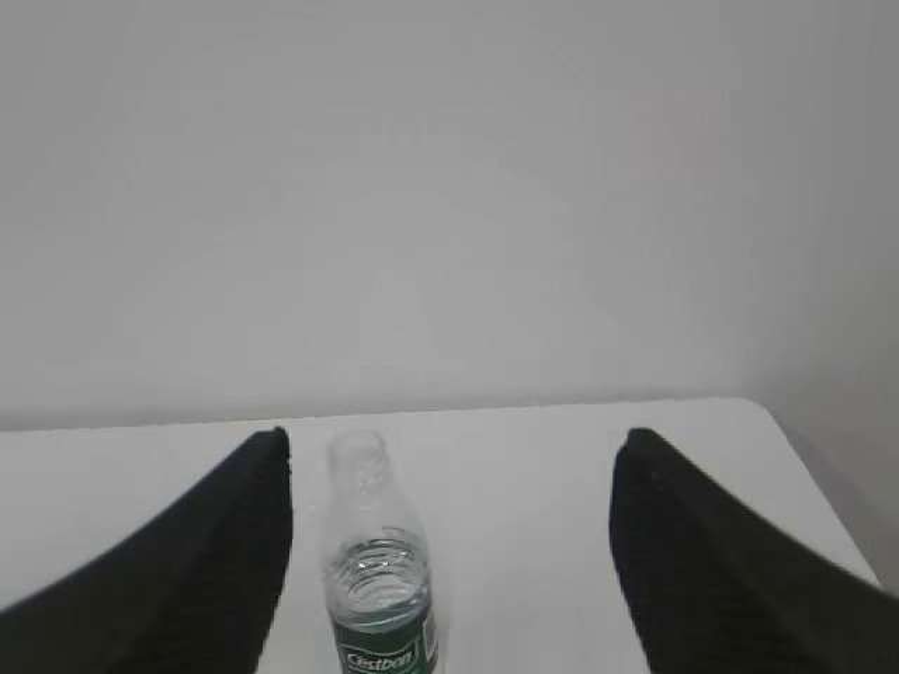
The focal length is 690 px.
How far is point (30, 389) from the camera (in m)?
0.69
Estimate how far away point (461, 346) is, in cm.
64.9
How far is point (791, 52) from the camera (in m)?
0.51
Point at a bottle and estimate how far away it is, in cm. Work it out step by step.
Location: (377, 576)
Endpoints: (322, 560), (427, 548)
Span in pixels = sqrt((427 - 322)**2 + (560 - 548)**2) = 106 px
Real span ~ 5.4 cm
Distance from the camera = focal length * real span / span in pixels = 690 * 5.4 / 106 = 35.2 cm
